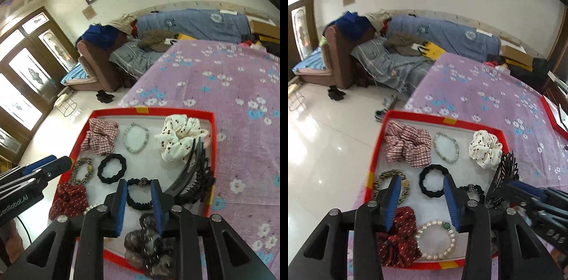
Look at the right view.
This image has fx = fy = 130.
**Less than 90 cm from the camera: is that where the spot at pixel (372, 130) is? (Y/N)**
N.

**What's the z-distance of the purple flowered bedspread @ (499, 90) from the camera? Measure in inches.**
17.7

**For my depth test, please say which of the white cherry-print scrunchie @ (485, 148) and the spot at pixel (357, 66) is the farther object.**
spot at pixel (357, 66)

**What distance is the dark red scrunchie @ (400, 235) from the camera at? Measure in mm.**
137

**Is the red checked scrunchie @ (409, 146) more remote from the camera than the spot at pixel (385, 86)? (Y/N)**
N.

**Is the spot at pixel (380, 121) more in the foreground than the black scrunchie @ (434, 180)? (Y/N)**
N.

